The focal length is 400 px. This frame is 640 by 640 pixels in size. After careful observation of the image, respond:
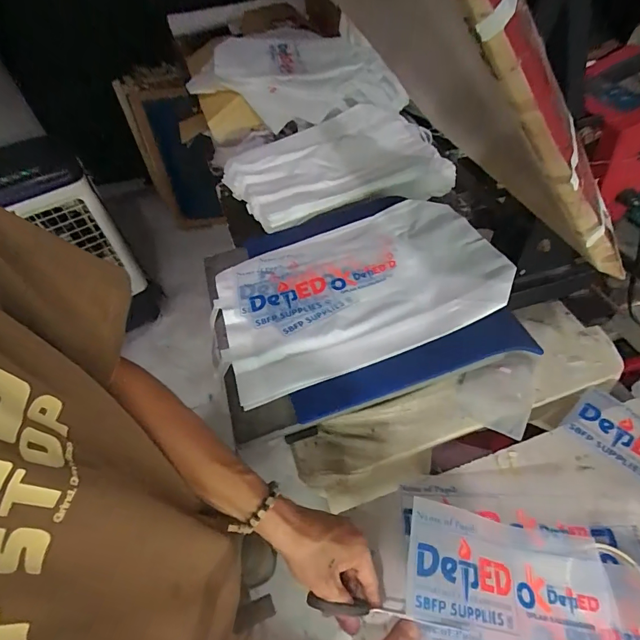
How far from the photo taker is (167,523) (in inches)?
13.01

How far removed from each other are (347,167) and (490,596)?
79.1 centimetres

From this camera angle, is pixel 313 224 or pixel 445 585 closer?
pixel 445 585

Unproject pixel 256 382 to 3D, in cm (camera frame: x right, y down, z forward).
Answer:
(-8.6, 8.4, 53.8)

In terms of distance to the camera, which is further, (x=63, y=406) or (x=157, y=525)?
(x=157, y=525)

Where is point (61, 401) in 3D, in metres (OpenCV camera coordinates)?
(-0.184, 0.058, 0.285)

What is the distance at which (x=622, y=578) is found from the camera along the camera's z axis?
0.458 meters

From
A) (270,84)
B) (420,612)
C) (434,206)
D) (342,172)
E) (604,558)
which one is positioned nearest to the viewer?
(420,612)

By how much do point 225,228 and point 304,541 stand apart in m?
1.926

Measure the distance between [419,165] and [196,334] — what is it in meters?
1.295

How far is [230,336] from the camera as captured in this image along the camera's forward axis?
59.6 cm

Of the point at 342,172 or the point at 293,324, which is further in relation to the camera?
the point at 342,172

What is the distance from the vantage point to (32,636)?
0.709 feet

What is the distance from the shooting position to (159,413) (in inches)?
15.79

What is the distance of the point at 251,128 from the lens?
1.160 m

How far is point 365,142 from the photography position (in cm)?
95.6

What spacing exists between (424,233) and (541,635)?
54.7cm

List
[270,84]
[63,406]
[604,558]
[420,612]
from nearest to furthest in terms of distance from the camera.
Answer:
[63,406], [420,612], [604,558], [270,84]

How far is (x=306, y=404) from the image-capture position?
52.2cm

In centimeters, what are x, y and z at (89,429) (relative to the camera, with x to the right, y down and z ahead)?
(-17.6, 8.3, 30.6)

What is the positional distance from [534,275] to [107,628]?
0.712 meters

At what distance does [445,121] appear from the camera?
0.570 metres

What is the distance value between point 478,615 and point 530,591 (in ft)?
0.278
